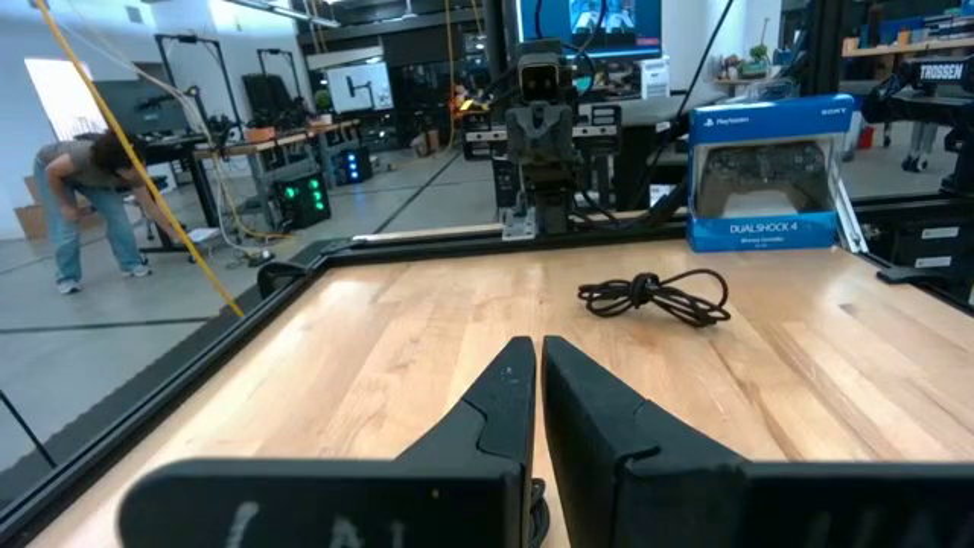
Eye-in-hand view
(1) Quick one: is the blue controller box under 42 cm wide?
Solution: yes
